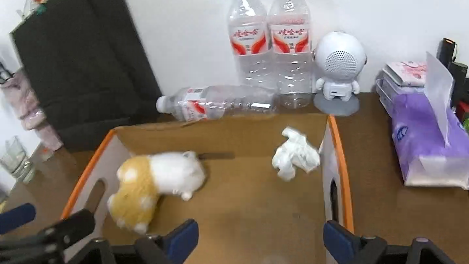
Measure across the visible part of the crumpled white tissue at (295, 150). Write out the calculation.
Actual size ≈ 5.5 cm
Edge pixels: (272, 163), (310, 143)
Apparent size = sqrt((310 - 272)^2 + (163 - 143)^2) = 43 px
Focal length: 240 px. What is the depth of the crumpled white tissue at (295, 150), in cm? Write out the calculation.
Depth = focal length * actual size / apparent size = 240 * 5.5 / 43 = 30.7 cm
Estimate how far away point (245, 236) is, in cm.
27.2
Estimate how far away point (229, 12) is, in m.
0.32
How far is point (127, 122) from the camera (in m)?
0.38
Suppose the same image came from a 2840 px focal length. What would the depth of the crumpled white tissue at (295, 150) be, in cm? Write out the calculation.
Depth = focal length * actual size / apparent size = 2840 * 5.5 / 43 = 363.3 cm
